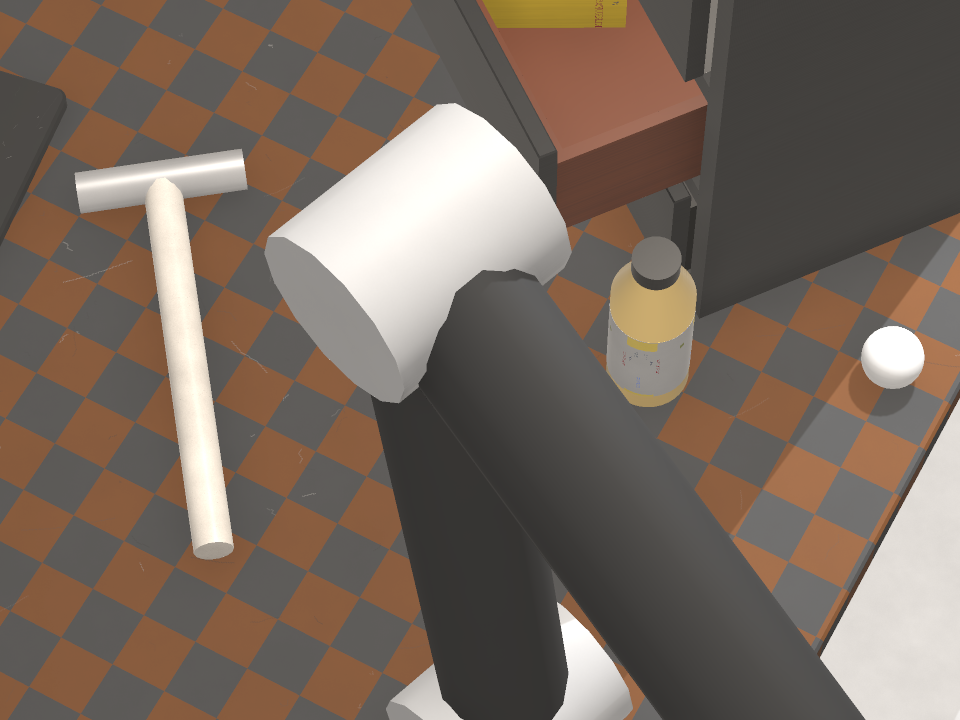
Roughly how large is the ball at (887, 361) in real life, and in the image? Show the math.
True size ~ 3.9 cm
Endpoints: (870, 379), (914, 335)
Size in pixels = sqrt((914 - 870)**2 + (379 - 335)**2) = 62 px
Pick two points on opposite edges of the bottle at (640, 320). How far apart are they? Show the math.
True size ~ 5.2 cm
Endpoints: (609, 317), (693, 325)
Size in pixels = sqrt((693 - 609)**2 + (325 - 317)**2) = 84 px
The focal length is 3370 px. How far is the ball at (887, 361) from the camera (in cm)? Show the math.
Distance from the camera = focal length * true size / size in pixels = 3370 * 3.9 / 62 = 212.0 cm
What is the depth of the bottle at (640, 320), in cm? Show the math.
Distance from the camera = focal length * true size / size in pixels = 3370 * 5.2 / 84 = 208.6 cm
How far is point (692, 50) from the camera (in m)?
1.92
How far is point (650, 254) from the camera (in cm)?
202.4
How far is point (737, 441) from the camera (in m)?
2.13
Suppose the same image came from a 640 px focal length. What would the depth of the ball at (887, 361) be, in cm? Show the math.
Distance from the camera = focal length * true size / size in pixels = 640 * 3.9 / 62 = 40.3 cm
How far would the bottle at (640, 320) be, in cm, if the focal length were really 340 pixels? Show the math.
Distance from the camera = focal length * true size / size in pixels = 340 * 5.2 / 84 = 21.0 cm
